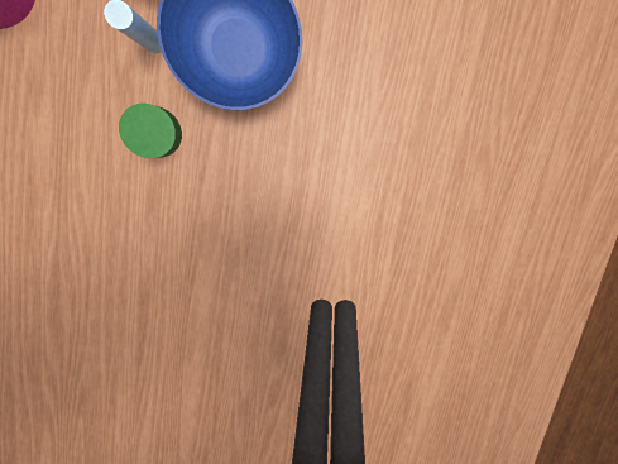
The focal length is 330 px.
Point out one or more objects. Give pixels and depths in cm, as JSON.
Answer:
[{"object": "bowl", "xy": [229, 32], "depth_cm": 37.0}, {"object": "cylinder", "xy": [149, 130], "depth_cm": 37.5}]

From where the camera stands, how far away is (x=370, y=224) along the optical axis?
1.414 ft

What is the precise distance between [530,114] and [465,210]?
0.481ft

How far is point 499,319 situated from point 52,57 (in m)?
0.645

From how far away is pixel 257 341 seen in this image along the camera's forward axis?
1.525 ft

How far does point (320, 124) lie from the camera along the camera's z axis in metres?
0.399

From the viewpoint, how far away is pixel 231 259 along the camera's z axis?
43.6 centimetres

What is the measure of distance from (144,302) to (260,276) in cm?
14.9

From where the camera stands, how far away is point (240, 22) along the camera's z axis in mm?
368

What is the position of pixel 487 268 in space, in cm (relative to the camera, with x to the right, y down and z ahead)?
(25.4, 5.3, 45.2)

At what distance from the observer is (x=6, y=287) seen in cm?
43.4

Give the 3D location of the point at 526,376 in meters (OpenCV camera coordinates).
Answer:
(0.343, 0.228, 0.498)

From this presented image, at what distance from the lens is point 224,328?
0.458m

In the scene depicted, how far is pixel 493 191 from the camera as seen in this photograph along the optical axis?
1.398 ft
